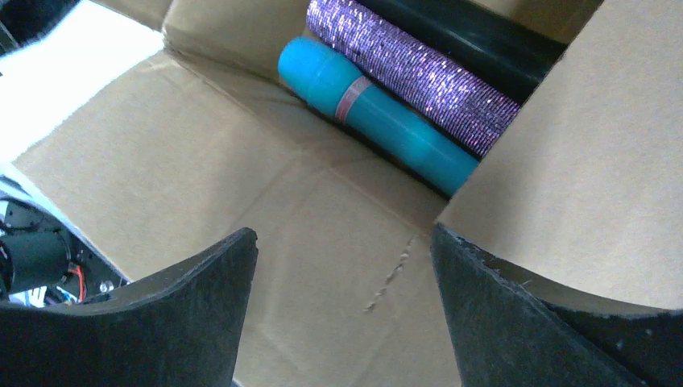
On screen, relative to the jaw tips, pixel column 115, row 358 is lower.
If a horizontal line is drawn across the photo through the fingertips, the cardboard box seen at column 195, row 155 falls above it.
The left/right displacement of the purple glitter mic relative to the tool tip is 6.3 centimetres to the right.
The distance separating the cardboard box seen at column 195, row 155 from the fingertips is 9.3 centimetres.
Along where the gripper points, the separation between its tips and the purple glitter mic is 12.3 centimetres.
